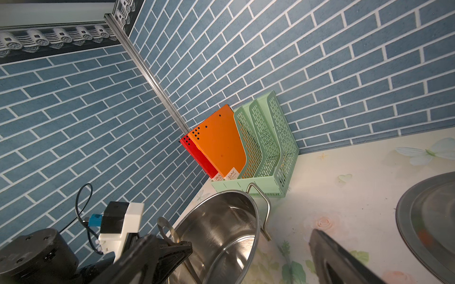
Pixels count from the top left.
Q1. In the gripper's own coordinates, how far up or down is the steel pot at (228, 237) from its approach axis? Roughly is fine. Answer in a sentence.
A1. The up/down move of the end effector in its own frame that lines it up with the steel pot at (228, 237) is 36 cm down.

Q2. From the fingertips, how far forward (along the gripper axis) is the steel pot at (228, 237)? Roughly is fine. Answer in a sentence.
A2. The steel pot at (228, 237) lies ahead of the gripper tips, along the gripper axis, by 26 cm.

